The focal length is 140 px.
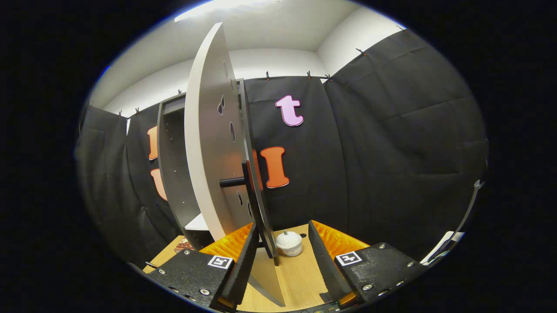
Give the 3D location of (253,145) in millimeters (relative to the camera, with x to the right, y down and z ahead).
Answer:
(-80, -51, 418)

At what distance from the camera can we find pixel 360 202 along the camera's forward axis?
785mm

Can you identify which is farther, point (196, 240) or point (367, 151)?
point (367, 151)

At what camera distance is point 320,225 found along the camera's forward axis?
119mm

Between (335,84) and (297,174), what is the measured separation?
0.761 metres

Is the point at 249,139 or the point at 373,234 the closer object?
the point at 249,139

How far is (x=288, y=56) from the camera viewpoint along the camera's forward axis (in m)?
0.872

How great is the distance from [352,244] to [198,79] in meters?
0.198

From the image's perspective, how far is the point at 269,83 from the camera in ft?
2.426

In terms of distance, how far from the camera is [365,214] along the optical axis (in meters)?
0.748

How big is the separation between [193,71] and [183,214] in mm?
464

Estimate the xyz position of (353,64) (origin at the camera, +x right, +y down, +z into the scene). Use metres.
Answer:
(0.497, -0.736, 0.628)

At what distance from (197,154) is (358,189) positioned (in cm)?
93.7

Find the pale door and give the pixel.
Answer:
(205, 143)

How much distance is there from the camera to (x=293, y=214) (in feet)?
2.411

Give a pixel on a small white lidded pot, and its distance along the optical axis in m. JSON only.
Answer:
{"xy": [288, 244], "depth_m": 0.418}

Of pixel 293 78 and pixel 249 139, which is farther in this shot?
pixel 293 78

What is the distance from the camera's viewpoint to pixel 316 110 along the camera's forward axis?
0.799 meters

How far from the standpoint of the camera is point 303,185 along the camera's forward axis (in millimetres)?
753
